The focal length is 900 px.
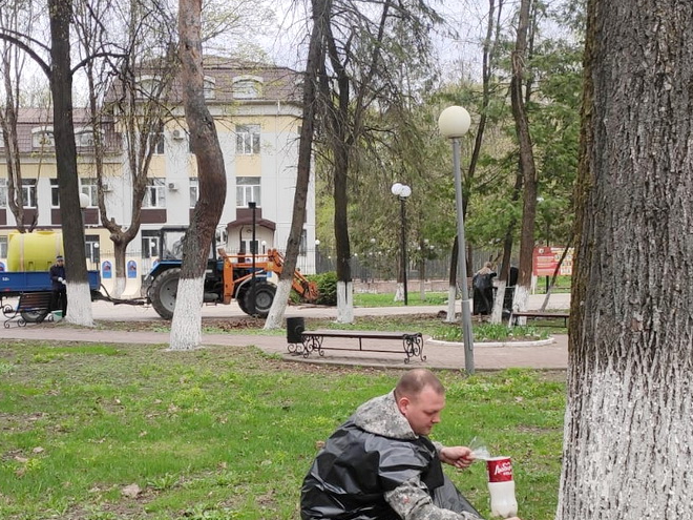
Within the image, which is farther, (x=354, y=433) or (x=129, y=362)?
(x=129, y=362)

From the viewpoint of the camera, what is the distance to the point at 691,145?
3.35 metres

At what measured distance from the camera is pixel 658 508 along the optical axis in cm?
328

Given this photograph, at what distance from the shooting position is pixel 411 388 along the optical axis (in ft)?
12.0

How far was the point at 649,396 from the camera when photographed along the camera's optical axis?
3324 millimetres

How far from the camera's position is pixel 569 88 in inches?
862

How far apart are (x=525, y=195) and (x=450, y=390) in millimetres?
9036

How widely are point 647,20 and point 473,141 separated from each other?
85.2 feet

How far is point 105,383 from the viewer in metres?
10.5

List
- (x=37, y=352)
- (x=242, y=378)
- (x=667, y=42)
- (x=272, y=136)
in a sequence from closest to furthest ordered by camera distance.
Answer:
(x=667, y=42), (x=242, y=378), (x=37, y=352), (x=272, y=136)

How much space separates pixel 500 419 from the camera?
8.46 m

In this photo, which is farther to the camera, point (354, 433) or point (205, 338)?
point (205, 338)

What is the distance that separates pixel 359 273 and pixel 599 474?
4291 cm

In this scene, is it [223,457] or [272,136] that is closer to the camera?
[223,457]

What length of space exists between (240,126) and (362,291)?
9.54m

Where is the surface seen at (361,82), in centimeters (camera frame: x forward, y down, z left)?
(1945, -368, -27)

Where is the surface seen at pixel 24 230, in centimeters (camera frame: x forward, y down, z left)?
(2647, -93, 975)

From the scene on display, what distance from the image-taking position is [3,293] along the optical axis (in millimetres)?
21668

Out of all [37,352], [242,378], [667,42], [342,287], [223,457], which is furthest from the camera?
[342,287]

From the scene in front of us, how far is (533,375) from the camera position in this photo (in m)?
11.6

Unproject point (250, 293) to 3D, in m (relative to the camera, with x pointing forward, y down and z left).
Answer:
(23.42, 0.88, 2.52)

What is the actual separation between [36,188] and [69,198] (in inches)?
845

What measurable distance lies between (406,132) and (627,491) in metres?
17.0
